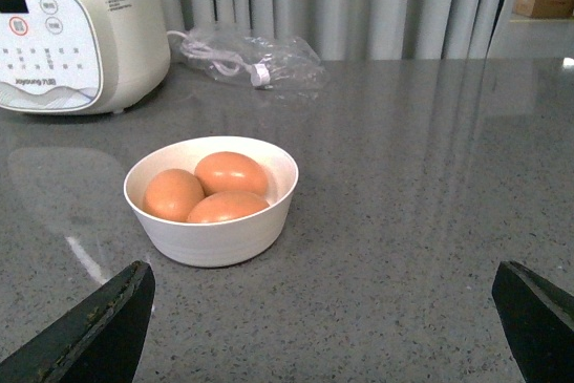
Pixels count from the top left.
Ignore everything else; how wide is the white bowl? Measure in centimeters.
about 10.5 cm

What's the range from the camera to the white bowl? Measure in centimeters.
about 25.5 cm

If I drew a straight line from the white bowl at (226, 242) to the egg at (174, 192), how long would it be? Measure in centimeters.
about 5.5 cm

